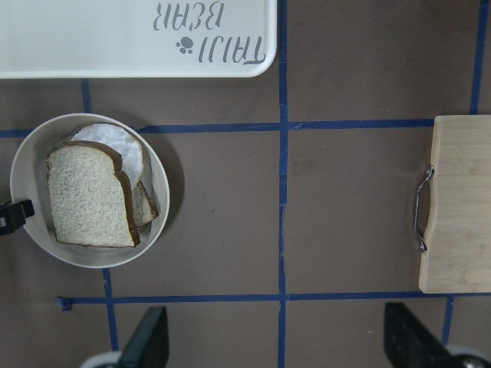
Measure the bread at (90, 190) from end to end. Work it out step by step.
Actual span ≈ 13.5 cm
Opposite edges: (83, 141), (98, 246)
Span in the image = √((98 − 83)² + (246 − 141)²) = 106 px
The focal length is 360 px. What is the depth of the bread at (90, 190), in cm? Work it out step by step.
Depth = focal length × actual span ÷ span in the image = 360 × 13.5 ÷ 106 = 45.8 cm
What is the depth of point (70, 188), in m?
0.435
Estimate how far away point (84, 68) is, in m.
0.432
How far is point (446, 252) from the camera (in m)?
0.468
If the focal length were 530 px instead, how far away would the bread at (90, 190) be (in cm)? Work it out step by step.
Depth = focal length × actual span ÷ span in the image = 530 × 13.5 ÷ 106 = 67.5 cm
